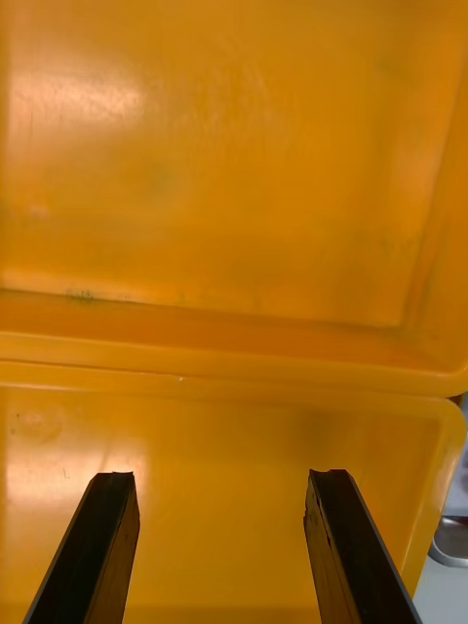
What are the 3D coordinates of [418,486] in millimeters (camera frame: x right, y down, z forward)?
(124, 117, 242)

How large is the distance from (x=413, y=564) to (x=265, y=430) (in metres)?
0.131

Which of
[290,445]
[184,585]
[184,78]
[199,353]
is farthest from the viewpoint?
[184,585]

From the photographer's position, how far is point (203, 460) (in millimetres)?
293

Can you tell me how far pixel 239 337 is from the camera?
0.746ft

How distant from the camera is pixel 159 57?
22.3 centimetres

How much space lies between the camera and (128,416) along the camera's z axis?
0.278 m

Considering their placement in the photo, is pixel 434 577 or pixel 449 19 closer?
pixel 449 19

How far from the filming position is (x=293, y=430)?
29.4 cm

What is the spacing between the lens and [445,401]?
221 millimetres

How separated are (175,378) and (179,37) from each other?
0.197 meters

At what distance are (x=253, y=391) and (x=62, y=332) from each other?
10.6cm

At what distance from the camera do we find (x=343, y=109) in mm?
239

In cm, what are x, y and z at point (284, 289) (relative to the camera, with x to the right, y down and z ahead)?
(4.1, -0.9, 26.5)

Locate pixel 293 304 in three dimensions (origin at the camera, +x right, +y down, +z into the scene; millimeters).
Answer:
(48, 1, 268)

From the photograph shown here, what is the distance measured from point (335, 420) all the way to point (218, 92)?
0.804 feet

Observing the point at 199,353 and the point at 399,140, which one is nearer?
the point at 199,353

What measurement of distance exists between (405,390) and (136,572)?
0.873ft

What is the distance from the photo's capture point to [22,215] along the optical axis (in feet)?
0.782

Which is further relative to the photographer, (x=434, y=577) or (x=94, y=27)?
(x=434, y=577)

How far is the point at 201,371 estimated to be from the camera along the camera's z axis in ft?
0.671

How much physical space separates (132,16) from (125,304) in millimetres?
171

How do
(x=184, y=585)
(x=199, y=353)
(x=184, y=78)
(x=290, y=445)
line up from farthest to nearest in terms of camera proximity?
(x=184, y=585) → (x=290, y=445) → (x=184, y=78) → (x=199, y=353)
